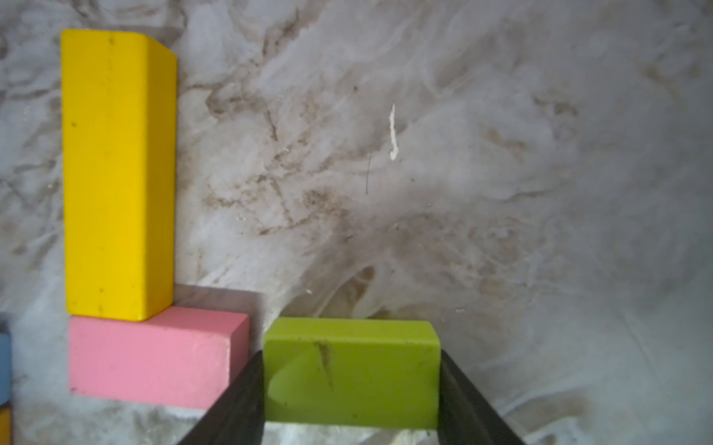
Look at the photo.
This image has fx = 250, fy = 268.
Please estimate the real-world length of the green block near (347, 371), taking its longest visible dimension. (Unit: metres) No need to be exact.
0.06 m
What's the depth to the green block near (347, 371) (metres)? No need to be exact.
0.08 m
